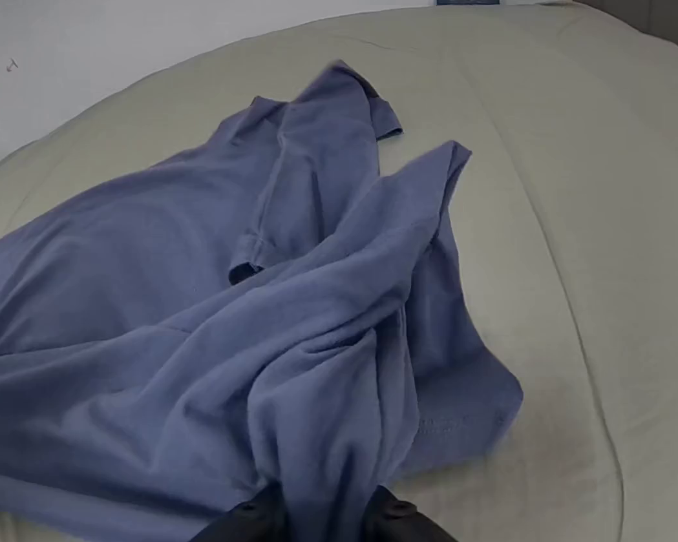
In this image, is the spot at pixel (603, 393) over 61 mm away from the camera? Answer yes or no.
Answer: Yes
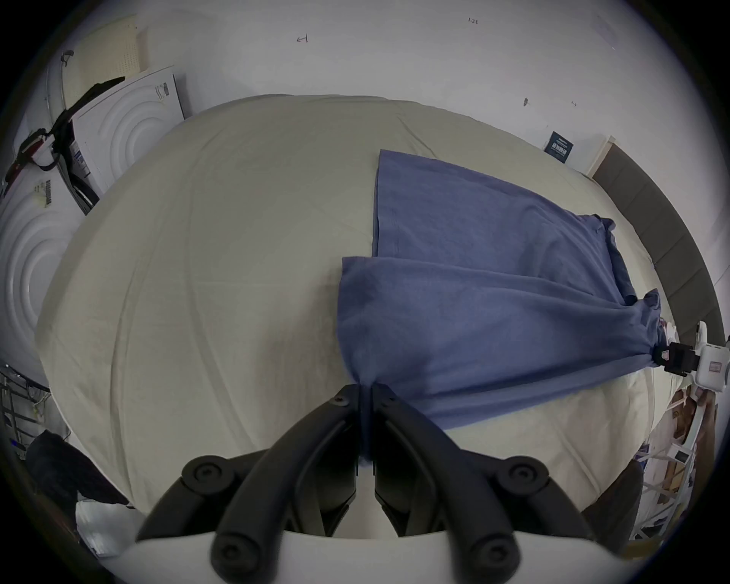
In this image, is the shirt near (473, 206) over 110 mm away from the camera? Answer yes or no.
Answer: Yes
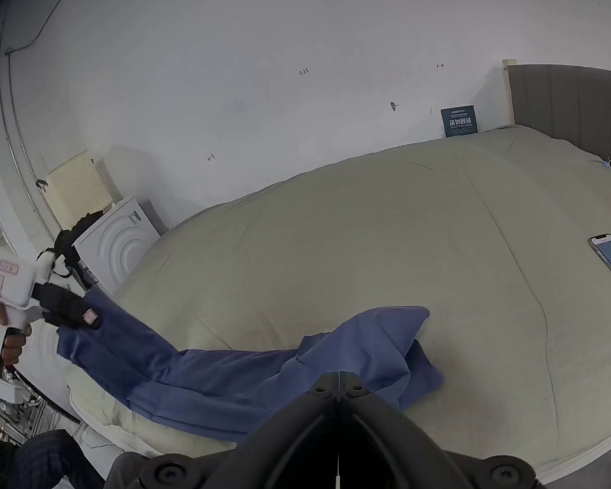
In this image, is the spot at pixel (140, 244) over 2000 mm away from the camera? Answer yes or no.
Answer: No
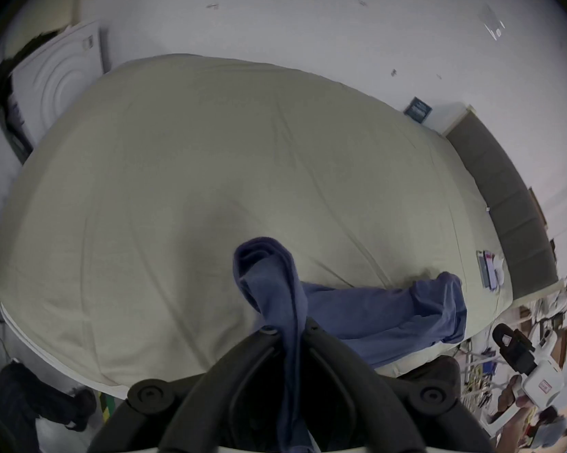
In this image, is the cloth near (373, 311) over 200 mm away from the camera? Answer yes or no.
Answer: Yes
